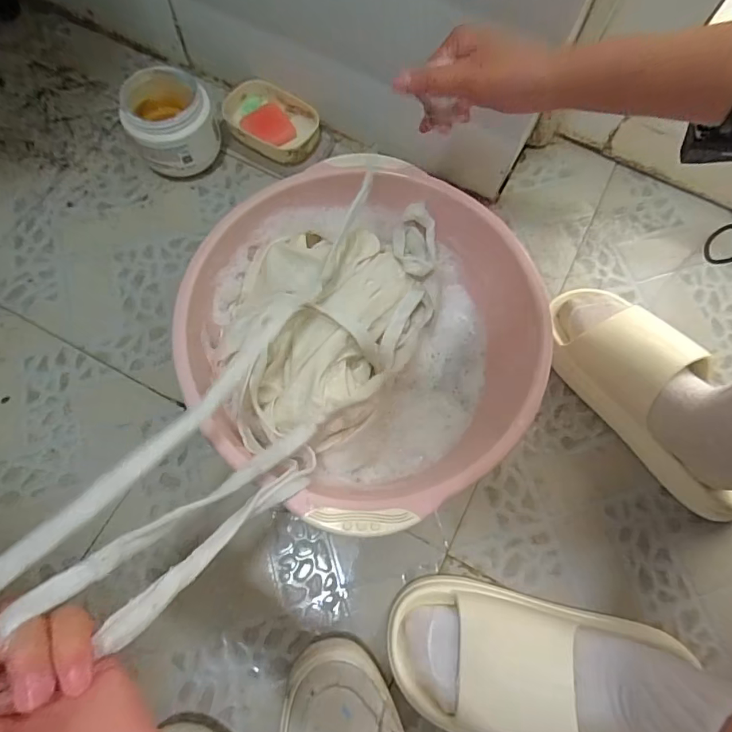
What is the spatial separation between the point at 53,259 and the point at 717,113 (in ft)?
2.125

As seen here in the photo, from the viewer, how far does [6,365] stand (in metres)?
0.492

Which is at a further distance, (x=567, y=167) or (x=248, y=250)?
(x=567, y=167)

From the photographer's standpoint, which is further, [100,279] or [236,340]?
[100,279]

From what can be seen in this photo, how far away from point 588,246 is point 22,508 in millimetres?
690

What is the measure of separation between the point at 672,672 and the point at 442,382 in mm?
277

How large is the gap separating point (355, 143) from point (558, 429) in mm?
446

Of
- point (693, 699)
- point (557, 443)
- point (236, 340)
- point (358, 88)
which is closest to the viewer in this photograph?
point (693, 699)

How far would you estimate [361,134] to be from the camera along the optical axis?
1.973 feet

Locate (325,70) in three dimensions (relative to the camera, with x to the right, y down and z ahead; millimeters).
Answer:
(-47, -345, 538)

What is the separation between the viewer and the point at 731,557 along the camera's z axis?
1.489 feet

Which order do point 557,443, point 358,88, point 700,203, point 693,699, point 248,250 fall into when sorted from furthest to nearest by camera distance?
1. point 700,203
2. point 358,88
3. point 557,443
4. point 248,250
5. point 693,699

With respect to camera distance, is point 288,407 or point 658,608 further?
point 658,608

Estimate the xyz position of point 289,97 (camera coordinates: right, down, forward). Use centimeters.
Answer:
(-9.9, -34.9, 59.8)

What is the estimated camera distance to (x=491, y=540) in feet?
1.466

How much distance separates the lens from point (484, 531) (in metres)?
0.450

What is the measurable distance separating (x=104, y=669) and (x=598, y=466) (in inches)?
17.65

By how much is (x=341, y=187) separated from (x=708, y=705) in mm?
457

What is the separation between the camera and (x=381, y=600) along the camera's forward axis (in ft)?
1.418

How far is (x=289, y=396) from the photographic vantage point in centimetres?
36.8

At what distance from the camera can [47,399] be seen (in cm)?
48.3

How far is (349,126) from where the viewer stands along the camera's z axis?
0.598 metres

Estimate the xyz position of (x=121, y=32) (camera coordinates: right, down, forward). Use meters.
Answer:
(-0.344, -0.470, 0.648)
